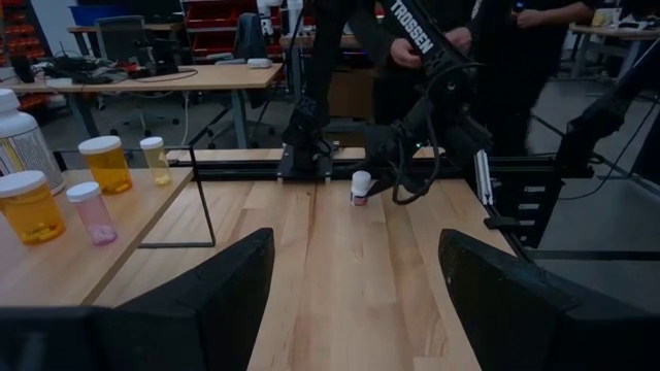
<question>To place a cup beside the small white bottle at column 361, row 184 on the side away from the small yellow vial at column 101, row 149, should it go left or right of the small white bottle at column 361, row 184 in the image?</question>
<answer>right</answer>
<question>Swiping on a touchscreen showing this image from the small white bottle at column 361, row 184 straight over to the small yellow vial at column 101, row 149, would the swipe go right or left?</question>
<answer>left</answer>
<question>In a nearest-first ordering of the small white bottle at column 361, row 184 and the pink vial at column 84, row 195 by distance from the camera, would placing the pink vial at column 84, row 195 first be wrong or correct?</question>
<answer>correct</answer>
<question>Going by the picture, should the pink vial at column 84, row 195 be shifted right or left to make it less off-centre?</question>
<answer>right</answer>
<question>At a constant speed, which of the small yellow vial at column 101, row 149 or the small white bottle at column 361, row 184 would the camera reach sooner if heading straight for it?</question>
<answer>the small yellow vial</answer>
